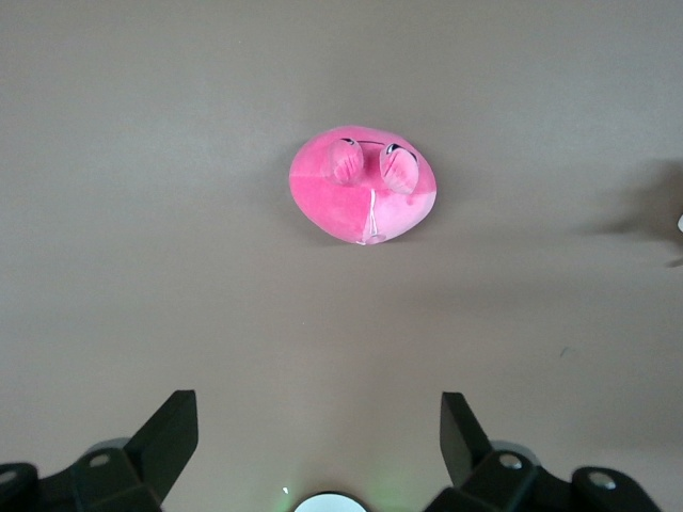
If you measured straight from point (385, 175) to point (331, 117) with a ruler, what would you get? 0.203 m
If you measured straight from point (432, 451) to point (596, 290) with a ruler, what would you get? 0.368 m
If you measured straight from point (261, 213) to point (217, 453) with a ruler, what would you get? 0.418 m
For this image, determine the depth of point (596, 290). 0.630 m
